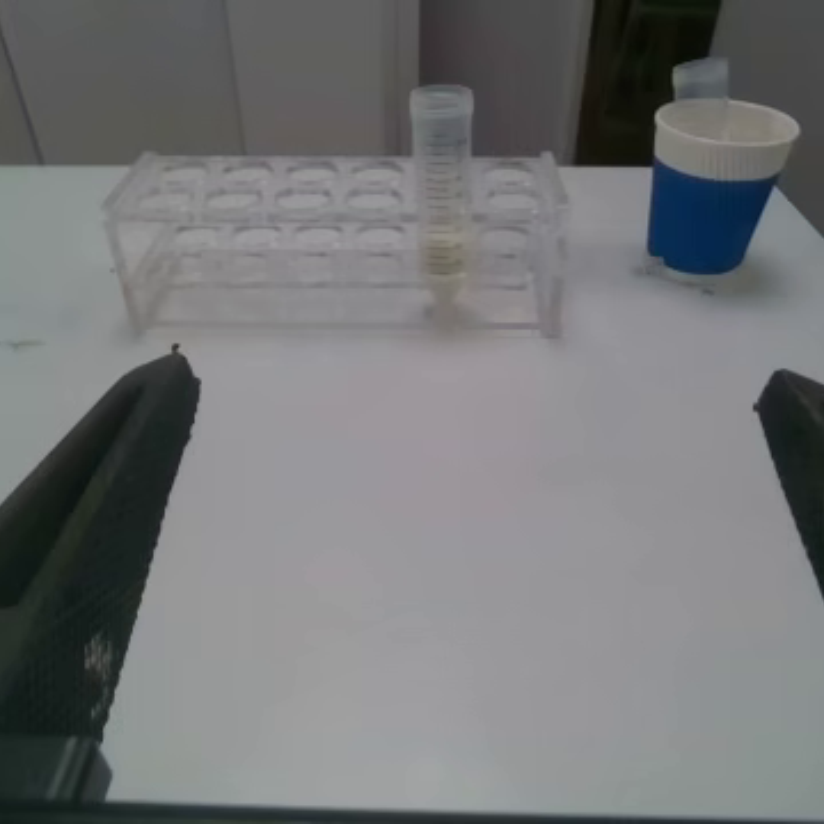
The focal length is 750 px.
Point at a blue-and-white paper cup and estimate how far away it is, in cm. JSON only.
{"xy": [699, 230], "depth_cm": 43.2}
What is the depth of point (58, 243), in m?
0.50
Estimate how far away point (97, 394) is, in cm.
37.6
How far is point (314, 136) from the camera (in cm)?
121.3
